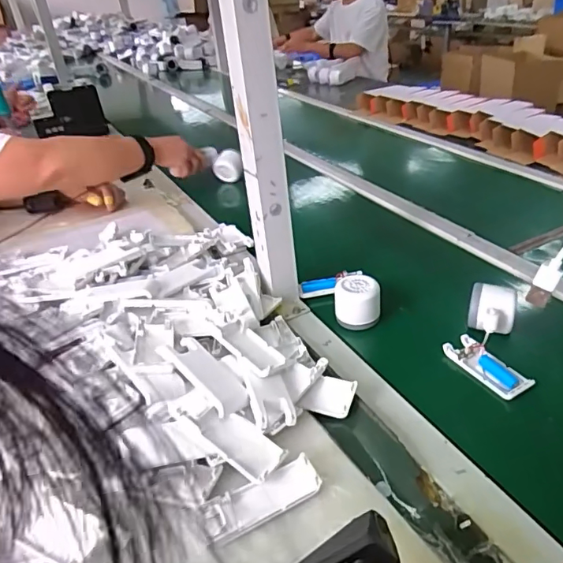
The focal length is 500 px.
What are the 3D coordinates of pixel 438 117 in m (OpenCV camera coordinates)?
(0.459, -0.478, 1.390)

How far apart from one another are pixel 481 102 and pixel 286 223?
106.5 centimetres

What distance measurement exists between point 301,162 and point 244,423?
34.01 inches

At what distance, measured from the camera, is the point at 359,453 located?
47.4 cm

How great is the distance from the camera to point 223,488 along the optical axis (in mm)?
454

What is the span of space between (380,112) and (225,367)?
4.269 feet

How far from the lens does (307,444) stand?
1.591ft

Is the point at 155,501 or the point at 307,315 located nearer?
the point at 155,501

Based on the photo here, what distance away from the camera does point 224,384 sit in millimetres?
512

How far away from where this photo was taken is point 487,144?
48.24 inches

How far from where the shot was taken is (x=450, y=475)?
0.444m

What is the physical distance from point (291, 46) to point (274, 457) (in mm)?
2476

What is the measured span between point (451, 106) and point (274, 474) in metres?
1.347

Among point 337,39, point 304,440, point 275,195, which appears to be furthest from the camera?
point 337,39

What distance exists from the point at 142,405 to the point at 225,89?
2.267m

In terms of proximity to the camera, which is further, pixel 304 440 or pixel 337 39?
pixel 337 39

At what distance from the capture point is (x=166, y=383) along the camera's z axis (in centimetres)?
51.7

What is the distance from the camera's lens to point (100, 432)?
0.491 m

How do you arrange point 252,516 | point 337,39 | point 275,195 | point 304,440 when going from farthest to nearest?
point 337,39
point 275,195
point 304,440
point 252,516

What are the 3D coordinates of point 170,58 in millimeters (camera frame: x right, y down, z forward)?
(-536, -1108, 2553)

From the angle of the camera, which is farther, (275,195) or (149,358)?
(275,195)

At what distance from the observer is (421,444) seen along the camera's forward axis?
47.7 cm

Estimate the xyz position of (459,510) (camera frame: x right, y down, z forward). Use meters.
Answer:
(0.150, 0.193, 0.408)
